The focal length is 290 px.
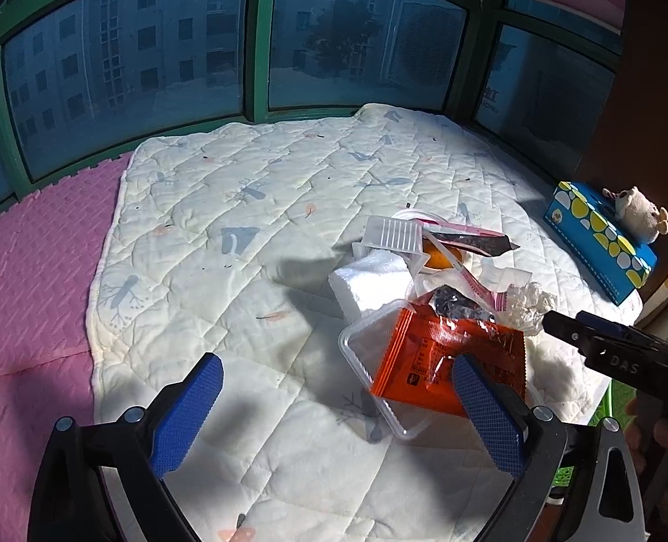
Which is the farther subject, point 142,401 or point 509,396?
point 142,401

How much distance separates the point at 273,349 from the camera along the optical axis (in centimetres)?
22.0

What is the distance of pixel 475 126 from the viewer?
752 millimetres

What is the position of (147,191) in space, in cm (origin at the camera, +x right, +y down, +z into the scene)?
(-27.1, -11.7, 34.0)

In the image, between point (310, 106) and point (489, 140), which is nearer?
point (310, 106)

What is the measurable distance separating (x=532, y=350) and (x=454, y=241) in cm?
14.4

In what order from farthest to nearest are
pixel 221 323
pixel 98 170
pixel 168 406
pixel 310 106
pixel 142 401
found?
pixel 310 106, pixel 98 170, pixel 221 323, pixel 142 401, pixel 168 406

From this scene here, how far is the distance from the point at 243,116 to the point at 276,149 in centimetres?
19.5

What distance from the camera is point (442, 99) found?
736 millimetres

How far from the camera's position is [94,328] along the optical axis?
0.18m

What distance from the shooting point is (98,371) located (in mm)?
168

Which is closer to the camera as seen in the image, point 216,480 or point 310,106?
point 216,480

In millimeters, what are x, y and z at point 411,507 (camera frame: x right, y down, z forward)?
(53, 163, 142)

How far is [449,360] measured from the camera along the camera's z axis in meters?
0.17

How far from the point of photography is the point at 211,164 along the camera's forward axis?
40.5 cm

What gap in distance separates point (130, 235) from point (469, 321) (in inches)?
14.13

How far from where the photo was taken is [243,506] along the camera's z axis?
0.13m

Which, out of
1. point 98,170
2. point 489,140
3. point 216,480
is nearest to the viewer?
point 216,480

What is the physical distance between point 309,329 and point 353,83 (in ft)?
2.10

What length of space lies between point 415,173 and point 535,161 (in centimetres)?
51.8

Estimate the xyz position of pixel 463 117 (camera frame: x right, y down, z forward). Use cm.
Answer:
(41.8, -49.9, 76.1)

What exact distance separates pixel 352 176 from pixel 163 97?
1.453 feet

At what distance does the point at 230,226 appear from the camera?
0.31m
